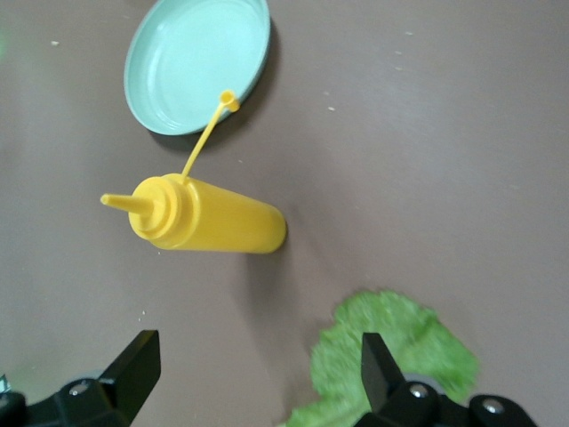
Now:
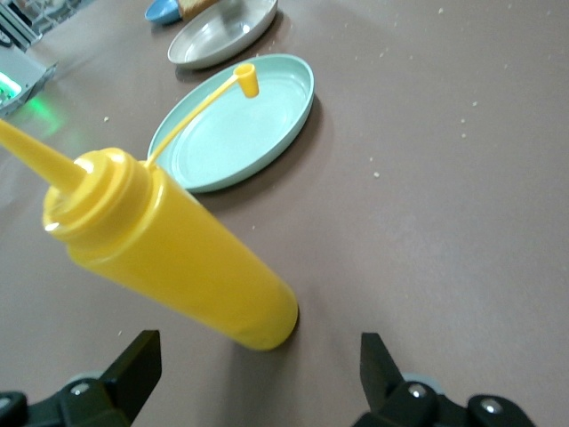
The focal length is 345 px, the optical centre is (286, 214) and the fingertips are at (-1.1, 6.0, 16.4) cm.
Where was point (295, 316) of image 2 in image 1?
[285, 228]
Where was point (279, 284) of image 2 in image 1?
[271, 212]
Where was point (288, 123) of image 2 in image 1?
[252, 53]
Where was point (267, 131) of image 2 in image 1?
[235, 63]
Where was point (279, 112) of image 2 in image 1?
[241, 40]
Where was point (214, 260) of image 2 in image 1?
[234, 221]
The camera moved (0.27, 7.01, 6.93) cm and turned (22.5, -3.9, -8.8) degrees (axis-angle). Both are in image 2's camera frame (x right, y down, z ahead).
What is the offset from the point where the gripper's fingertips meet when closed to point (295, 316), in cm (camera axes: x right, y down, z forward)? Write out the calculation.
Match in image 1: (285, 228)
Lens distortion: small
Without the rotation = (285, 228) rotated by (-22.5, 3.9, 8.8) degrees = (296, 375)
Shift in y = 375 - 316 = 59 px
Pixels from centre = 375 - 214 = 161 px
Depth = (focal length × move down - pixels from centre × move ahead) / shift = (345 × 7.01 - 161 × 6.93) / 59 = (2418.45 - 1115.73) / 59 = 1302.72 / 59 = 22.1 cm
Right of the camera = (x - centre x) × depth / focal length = (295 - 286) × 22.1 / 345 = 0.6 cm
Down from the camera = (y - centre y) × depth / focal length = (316 - 214) × 22.1 / 345 = 6.5 cm
Offset = (right, down, depth) - fingertips = (0.6, 6.5, 22.1) - (-1.1, 6.0, 16.4) = (1.7, 0.5, 5.7) cm
Between the fingers? no
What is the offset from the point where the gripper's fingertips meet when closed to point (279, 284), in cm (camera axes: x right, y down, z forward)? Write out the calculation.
Match in image 1: (271, 212)
Lens distortion: small
Without the rotation = (271, 212) rotated by (-22.5, 3.9, 8.8) degrees = (284, 353)
Shift in y = 353 - 284 = 69 px
Pixels from centre = 353 - 214 = 139 px
Depth = (focal length × move down - pixels from centre × move ahead) / shift = (345 × 7.01 - 139 × 6.93) / 69 = (2418.45 - 963.27) / 69 = 1455.18 / 69 = 21.1 cm
Right of the camera = (x - centre x) × depth / focal length = (279 - 286) × 21.1 / 345 = -0.4 cm
Down from the camera = (y - centre y) × depth / focal length = (284 - 214) × 21.1 / 345 = 4.3 cm
Offset = (right, down, depth) - fingertips = (-0.4, 4.3, 21.1) - (-1.1, 6.0, 16.4) = (0.7, -1.7, 4.7) cm
Between the fingers? no
